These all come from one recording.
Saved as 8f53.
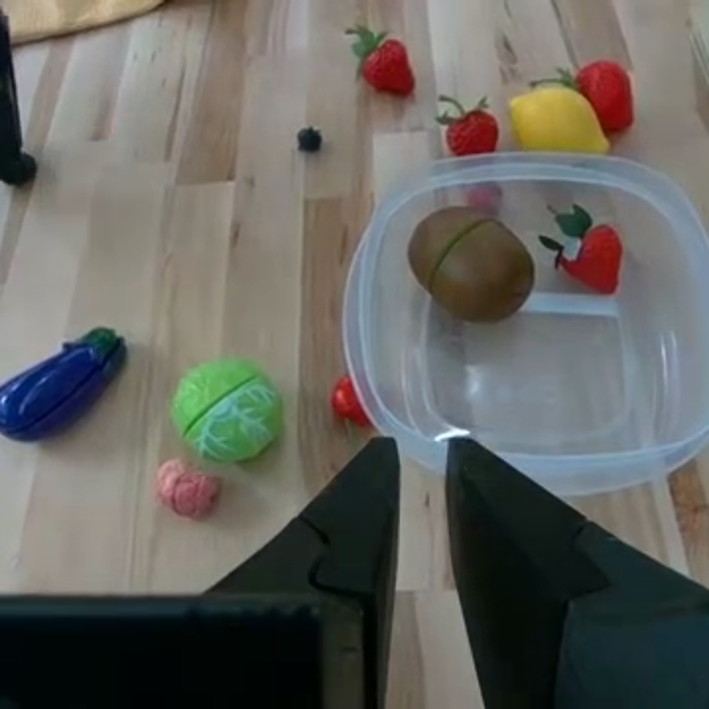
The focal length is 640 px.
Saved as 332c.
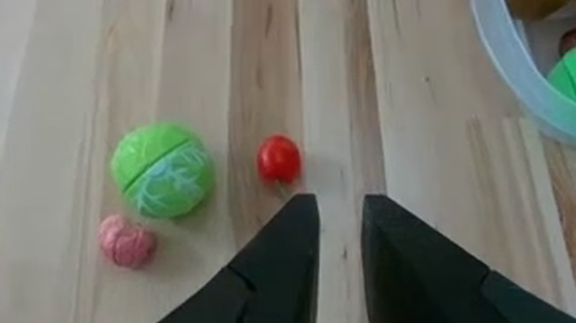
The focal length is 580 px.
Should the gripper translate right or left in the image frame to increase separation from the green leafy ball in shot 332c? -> right
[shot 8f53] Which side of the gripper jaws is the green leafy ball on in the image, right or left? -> left
